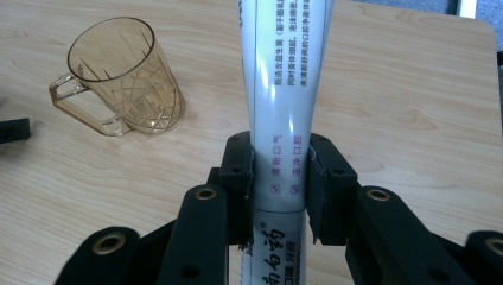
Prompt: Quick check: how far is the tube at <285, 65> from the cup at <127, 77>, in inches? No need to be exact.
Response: approx 7 inches

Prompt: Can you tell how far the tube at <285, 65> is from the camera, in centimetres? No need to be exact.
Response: About 8 centimetres from the camera.

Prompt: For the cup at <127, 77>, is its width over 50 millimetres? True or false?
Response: true

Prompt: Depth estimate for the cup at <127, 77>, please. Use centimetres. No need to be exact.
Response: The depth is 21 centimetres.

